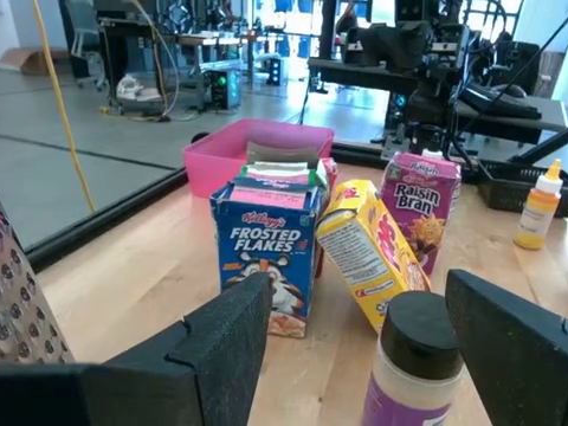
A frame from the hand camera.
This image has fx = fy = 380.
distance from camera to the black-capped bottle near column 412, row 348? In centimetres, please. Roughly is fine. 17 cm
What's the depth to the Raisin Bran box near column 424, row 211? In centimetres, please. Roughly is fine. 39 cm
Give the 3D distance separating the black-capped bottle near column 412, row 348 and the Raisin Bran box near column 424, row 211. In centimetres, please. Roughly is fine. 24 cm
